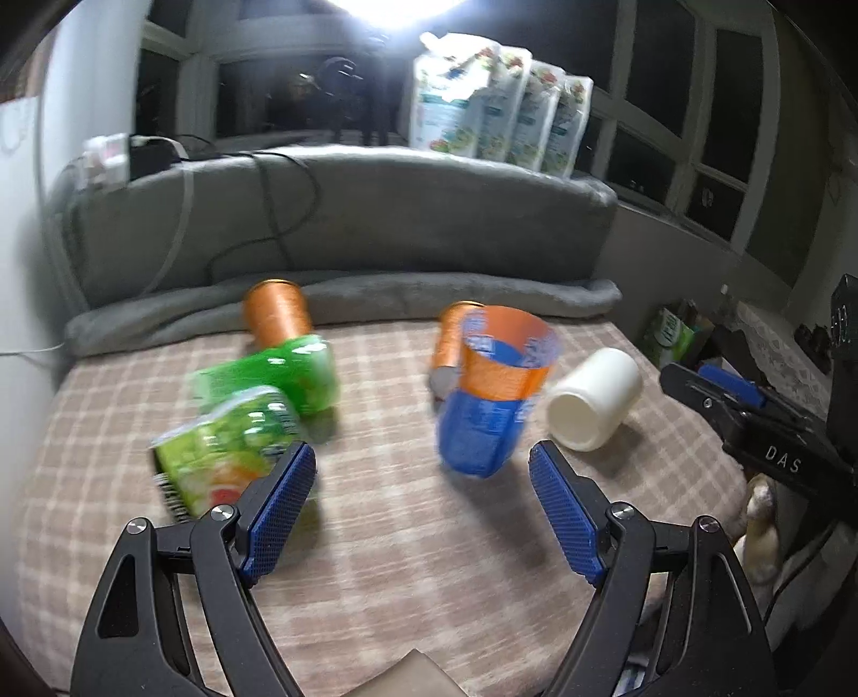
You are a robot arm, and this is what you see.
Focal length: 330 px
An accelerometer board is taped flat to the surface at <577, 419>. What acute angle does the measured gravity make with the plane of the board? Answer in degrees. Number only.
2
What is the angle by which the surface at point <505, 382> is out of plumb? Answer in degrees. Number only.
2
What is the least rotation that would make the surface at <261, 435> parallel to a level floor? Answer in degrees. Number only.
22
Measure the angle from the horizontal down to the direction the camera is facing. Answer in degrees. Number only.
37
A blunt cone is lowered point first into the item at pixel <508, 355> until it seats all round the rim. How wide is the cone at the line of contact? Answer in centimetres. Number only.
5.8
